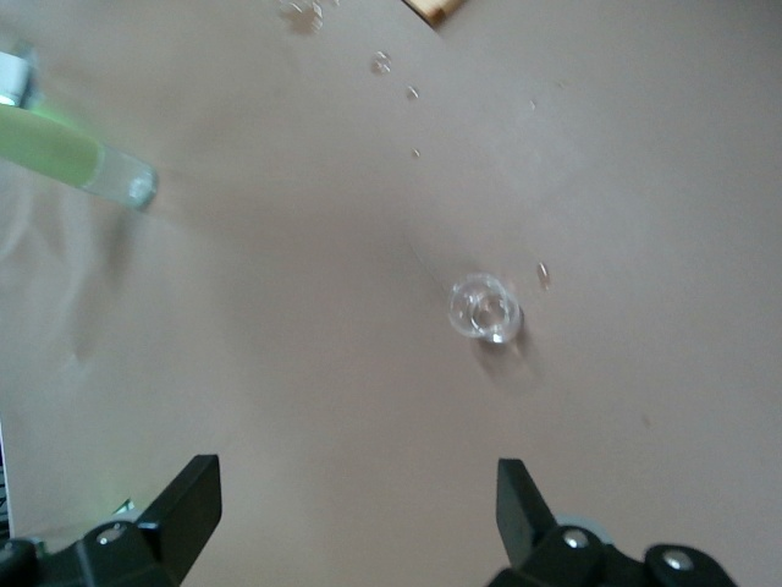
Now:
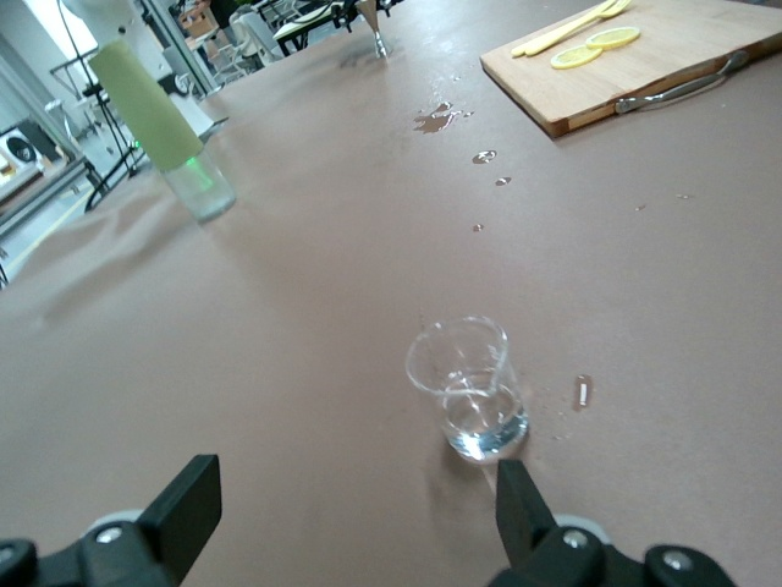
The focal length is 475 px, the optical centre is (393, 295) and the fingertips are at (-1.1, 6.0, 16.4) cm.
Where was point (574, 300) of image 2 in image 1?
[516, 207]
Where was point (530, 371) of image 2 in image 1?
[507, 271]
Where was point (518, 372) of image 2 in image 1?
[501, 277]
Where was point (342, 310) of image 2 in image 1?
[348, 261]
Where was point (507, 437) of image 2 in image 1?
[511, 320]
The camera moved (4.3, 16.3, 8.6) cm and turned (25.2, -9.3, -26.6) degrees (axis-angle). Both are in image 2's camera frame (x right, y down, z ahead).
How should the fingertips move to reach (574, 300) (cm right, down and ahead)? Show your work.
Match in image 1: (516, 207)
Lens distortion: small
With the camera's turn undone = (516, 207) rotated by (-25.2, 9.3, 26.6) degrees = (587, 506)
Disparity in y = 506 - 300 = 206 px
Pixels from centre = 506 - 295 = 211 px
Depth = (focal length * move down - pixels from centre * move ahead) / disparity = (475 * 16.3 - 211 * 8.6) / 206 = (7742.5 - 1814.6) / 206 = 5927.9 / 206 = 28.8 cm
Right of the camera = (x - centre x) * depth / focal length = (574 - 393) * 28.8 / 475 = 11.0 cm
Down from the camera = (y - centre y) * depth / focal length = (300 - 295) * 28.8 / 475 = 0.3 cm
Offset = (right, down, depth) - fingertips = (11.0, 0.3, 28.8) - (-1.1, 6.0, 16.4) = (12.1, -5.7, 12.4) cm
Between the fingers? no
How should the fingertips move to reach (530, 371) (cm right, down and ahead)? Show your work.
Match in image 1: (507, 271)
Lens distortion: small
With the camera's turn undone = (507, 271) rotated by (-25.2, 9.3, 26.6) degrees = (553, 573)
Disparity in y = 573 - 371 = 202 px
Pixels from centre = 573 - 295 = 278 px
Depth = (focal length * move down - pixels from centre * move ahead) / disparity = (475 * 16.3 - 278 * 8.6) / 202 = (7742.5 - 2390.8) / 202 = 5351.7 / 202 = 26.5 cm
Right of the camera = (x - centre x) * depth / focal length = (530 - 393) * 26.5 / 475 = 7.6 cm
Down from the camera = (y - centre y) * depth / focal length = (371 - 295) * 26.5 / 475 = 4.2 cm
Offset = (right, down, depth) - fingertips = (7.6, 4.2, 26.5) - (-1.1, 6.0, 16.4) = (8.7, -1.8, 10.1) cm
Between the fingers? no
